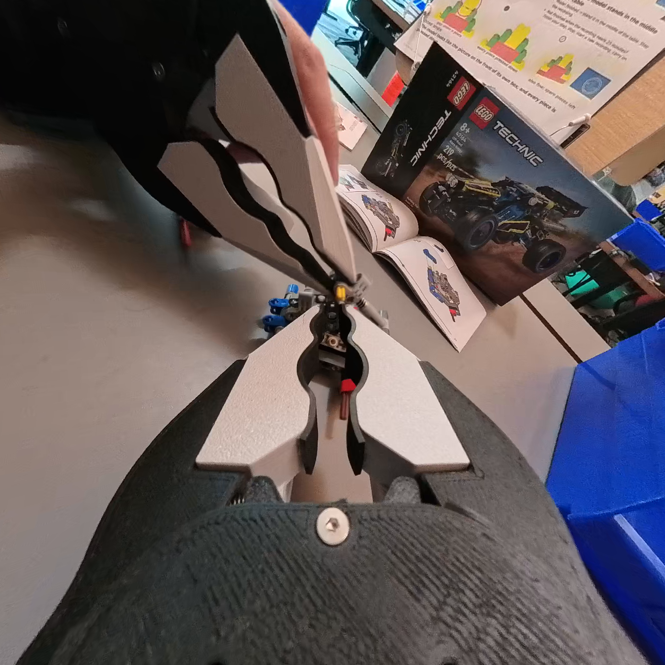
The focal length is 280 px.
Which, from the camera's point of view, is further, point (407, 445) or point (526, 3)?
point (526, 3)

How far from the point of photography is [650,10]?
30.1 centimetres

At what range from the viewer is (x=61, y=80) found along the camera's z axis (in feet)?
0.578

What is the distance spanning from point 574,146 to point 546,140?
11.8 centimetres

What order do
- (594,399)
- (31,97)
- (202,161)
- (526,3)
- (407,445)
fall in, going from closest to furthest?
(407,445) < (202,161) < (31,97) < (594,399) < (526,3)

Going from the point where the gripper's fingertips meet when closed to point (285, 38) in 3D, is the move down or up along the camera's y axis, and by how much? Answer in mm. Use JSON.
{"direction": "up", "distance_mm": 94}

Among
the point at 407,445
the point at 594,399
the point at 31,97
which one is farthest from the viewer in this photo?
the point at 594,399

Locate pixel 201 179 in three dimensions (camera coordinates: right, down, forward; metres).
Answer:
(-0.061, -0.071, 0.129)

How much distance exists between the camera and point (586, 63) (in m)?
0.325

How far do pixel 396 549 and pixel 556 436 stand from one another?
32.1 centimetres

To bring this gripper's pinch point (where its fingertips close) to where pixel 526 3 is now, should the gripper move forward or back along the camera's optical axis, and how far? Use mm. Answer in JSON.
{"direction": "forward", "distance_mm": 196}

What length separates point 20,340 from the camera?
0.123m

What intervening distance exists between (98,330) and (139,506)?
0.391 feet

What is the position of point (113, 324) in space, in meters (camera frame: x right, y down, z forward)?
(-0.112, -0.004, 0.143)

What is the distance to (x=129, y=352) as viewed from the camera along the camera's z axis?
14.0 cm

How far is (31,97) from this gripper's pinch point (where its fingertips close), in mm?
237

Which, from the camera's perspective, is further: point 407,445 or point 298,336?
point 298,336

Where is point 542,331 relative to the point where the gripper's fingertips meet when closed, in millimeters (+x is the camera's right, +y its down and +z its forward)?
(297, 13, 242)

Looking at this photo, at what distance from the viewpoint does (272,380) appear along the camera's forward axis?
3.39 inches

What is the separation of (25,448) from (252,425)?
10.5 cm

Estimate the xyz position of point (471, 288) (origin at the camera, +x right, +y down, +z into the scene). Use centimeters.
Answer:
(17.8, -5.7, 35.9)

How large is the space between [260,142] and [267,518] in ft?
0.434

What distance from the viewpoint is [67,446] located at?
4.43 inches

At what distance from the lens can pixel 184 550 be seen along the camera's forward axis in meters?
0.047

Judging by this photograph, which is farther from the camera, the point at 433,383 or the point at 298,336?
the point at 298,336

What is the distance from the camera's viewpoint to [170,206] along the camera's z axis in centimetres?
13.9

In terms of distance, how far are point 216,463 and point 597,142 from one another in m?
0.492
